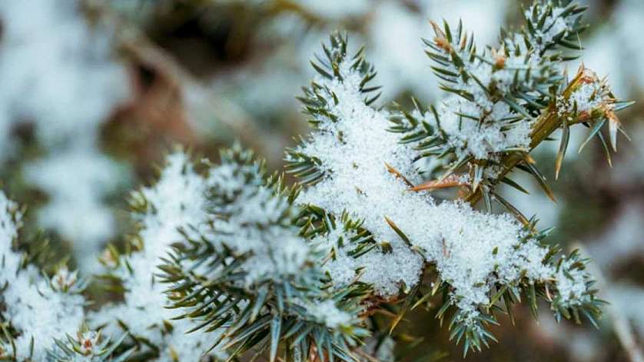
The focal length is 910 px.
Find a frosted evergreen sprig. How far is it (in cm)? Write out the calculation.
Location: (416, 218)
Endpoints: (303, 101), (577, 320)
Span in the image = √((577 - 303)² + (320 - 101)²) = 351 px
Real span ≈ 9.0 cm
Depth = focal length × real span / span in the image = 910 × 9.0 / 351 = 23.3 cm
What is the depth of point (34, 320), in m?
0.260
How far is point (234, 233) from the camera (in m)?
0.206
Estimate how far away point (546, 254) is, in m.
0.227
